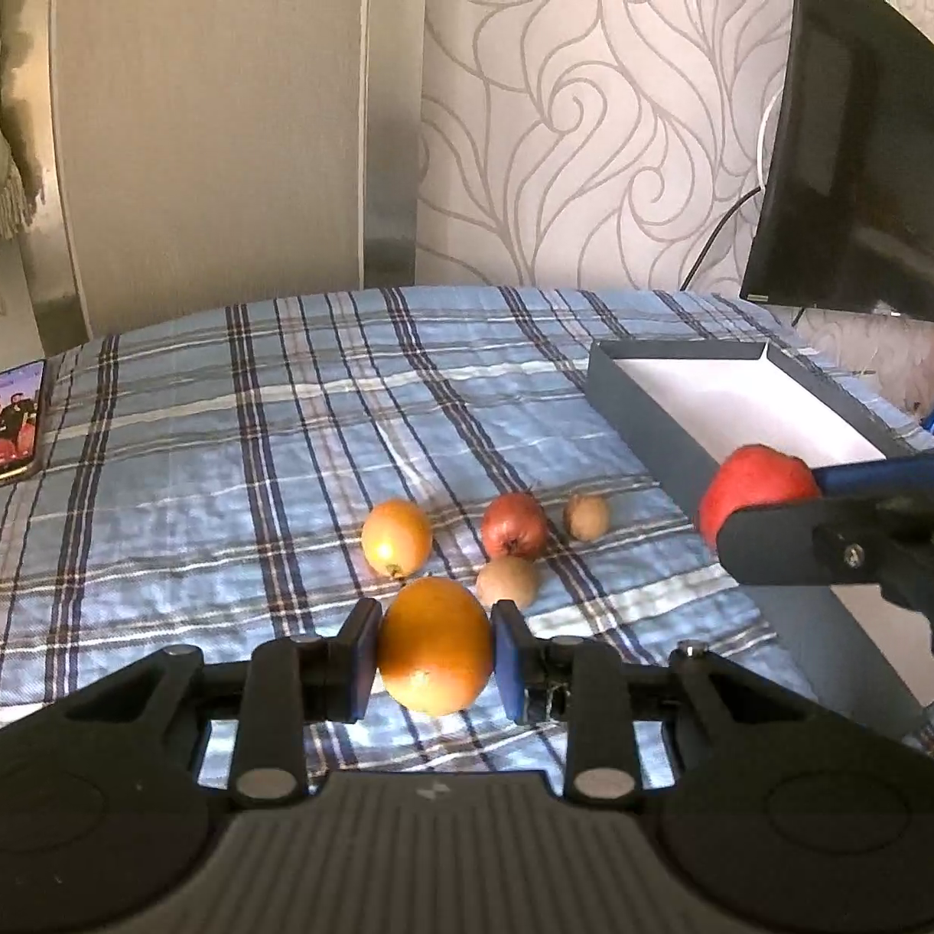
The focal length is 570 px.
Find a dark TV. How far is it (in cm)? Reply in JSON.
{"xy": [865, 180], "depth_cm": 58.0}
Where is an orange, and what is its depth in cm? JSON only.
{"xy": [436, 647], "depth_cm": 13.2}
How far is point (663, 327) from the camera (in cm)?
49.6
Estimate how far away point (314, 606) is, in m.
0.233
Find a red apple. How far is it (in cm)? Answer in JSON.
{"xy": [759, 474], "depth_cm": 12.7}
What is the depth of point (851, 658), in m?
0.174
